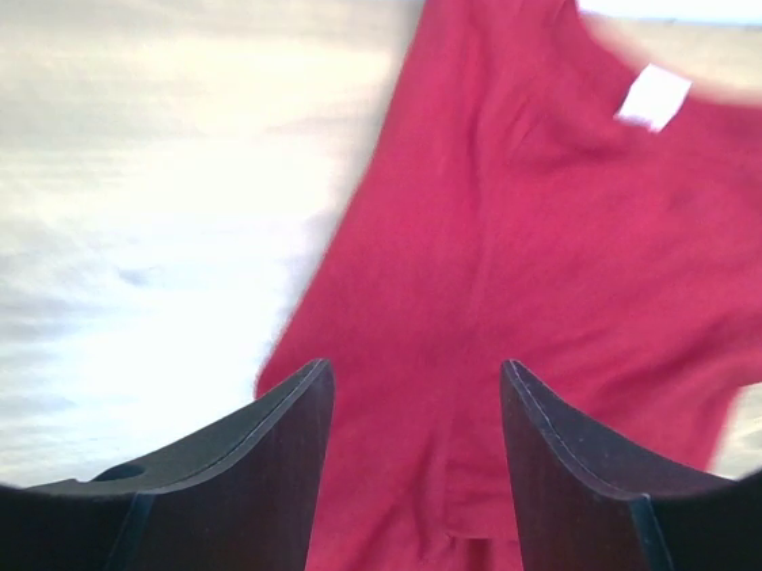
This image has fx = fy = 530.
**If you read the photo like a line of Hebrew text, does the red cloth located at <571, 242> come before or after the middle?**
before

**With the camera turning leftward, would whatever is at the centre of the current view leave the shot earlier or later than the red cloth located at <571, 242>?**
later

